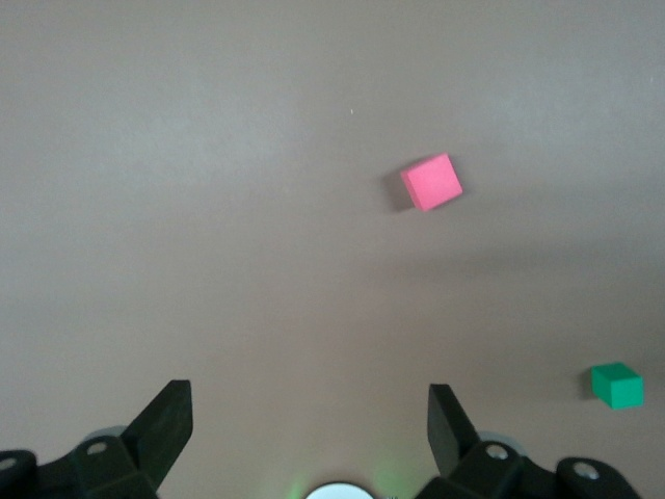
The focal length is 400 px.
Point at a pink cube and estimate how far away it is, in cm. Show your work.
Pixel: (430, 181)
Opposite edges: (410, 193), (454, 172)
Size in pixels = √((454 - 410)² + (193 - 172)²) = 49 px
True size ≈ 6.5 cm
Depth = focal length × true size / size in pixels = 400 × 6.5 / 49 = 53.1 cm
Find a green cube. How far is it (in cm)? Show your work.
Pixel: (617, 385)
Opposite edges: (617, 363), (617, 409)
Size in pixels = 409 - 363 = 46 px
True size ≈ 7.3 cm
Depth = focal length × true size / size in pixels = 400 × 7.3 / 46 = 63.5 cm
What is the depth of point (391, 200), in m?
0.611
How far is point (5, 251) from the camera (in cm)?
62.8
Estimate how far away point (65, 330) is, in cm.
65.6
